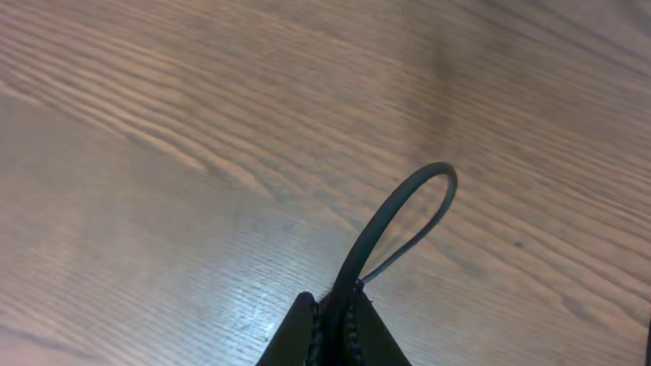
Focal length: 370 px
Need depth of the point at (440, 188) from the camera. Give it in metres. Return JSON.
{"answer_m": 0.293}

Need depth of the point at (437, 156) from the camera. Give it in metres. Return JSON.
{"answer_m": 0.294}

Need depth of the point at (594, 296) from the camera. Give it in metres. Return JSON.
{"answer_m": 0.279}

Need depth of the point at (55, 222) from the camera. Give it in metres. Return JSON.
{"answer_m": 0.324}

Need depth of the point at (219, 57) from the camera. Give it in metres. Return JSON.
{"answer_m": 0.314}

